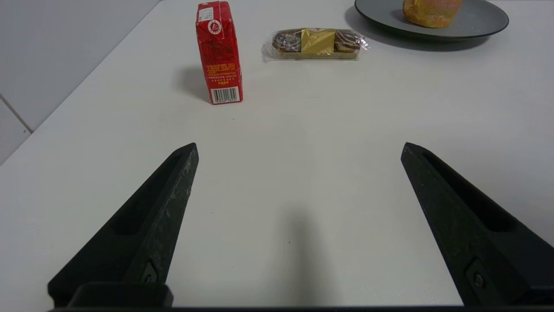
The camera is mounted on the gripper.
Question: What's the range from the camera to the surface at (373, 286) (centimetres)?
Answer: Roughly 17.2 cm.

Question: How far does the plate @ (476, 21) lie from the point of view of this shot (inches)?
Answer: Its depth is about 17.0 in.

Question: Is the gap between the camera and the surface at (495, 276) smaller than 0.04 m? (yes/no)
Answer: no

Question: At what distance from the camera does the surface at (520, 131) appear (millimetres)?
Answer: That's 267 mm.

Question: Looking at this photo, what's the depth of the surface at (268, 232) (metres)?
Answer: The surface at (268, 232) sits about 0.199 m away.

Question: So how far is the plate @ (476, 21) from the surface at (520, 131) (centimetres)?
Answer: That's roughly 25.9 cm.

